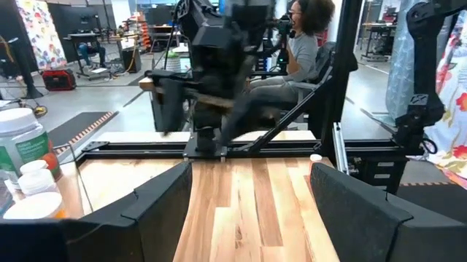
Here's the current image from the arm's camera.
Operator: how far in front of the tool tip is the white cap at [17, 117], along the approach
Say it as you would aloud.
Robot: Two hundred seventeen millimetres
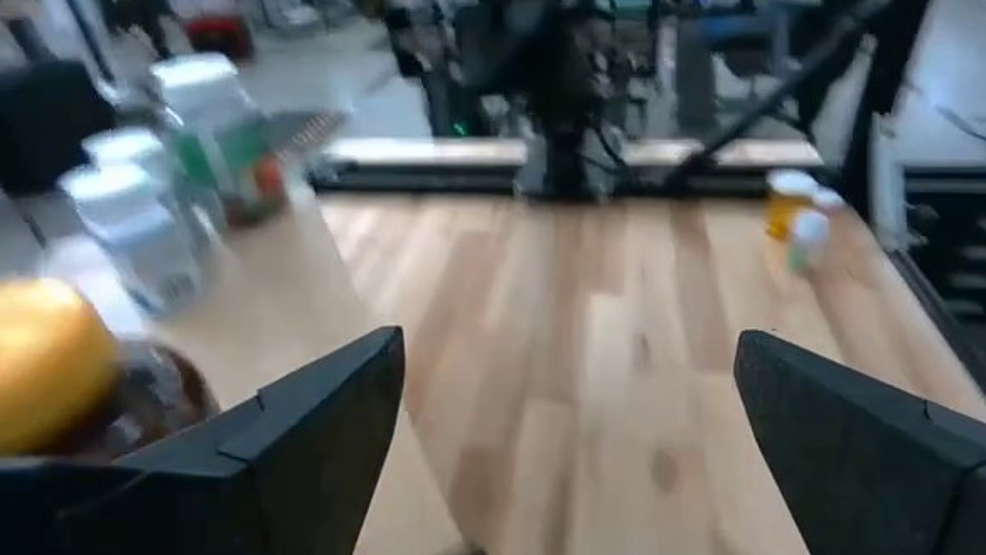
Operator: how far in front of the tool tip is the white bottle at [133, 228], along the approach
Say it as you would aloud.
Robot: Two hundred ten millimetres
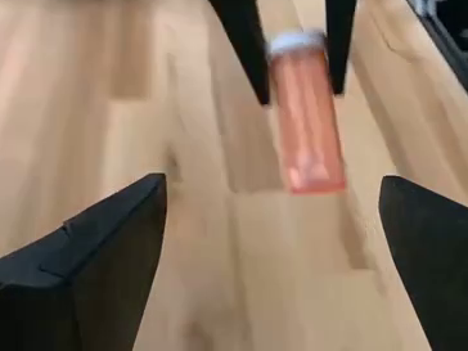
Operator: how far in front of the tool tip is the orange bottle at [311, 147], along the approach
Say it as you would aloud.
Robot: Sixty-three millimetres
